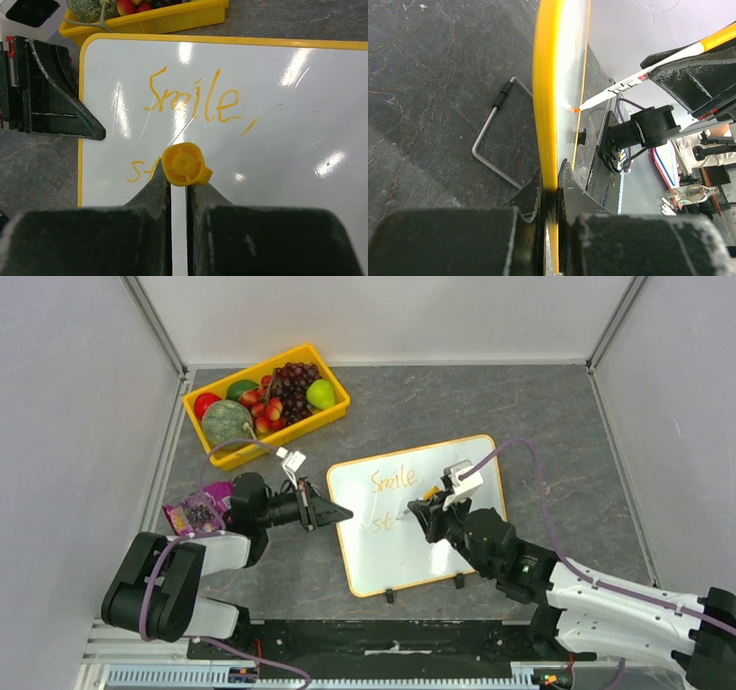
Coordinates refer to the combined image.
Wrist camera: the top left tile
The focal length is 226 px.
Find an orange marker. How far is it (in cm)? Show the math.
Location: (183, 164)
Edge pixels: (179, 143), (191, 184)
Apparent size = √((191 − 179)² + (184 − 143)²) = 43 px
Actual size ≈ 1.8 cm
Depth = focal length × actual size ÷ apparent size = 226 × 1.8 ÷ 43 = 9.5 cm
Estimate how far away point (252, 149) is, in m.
0.193
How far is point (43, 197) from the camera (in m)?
0.377
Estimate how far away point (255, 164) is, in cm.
19.4
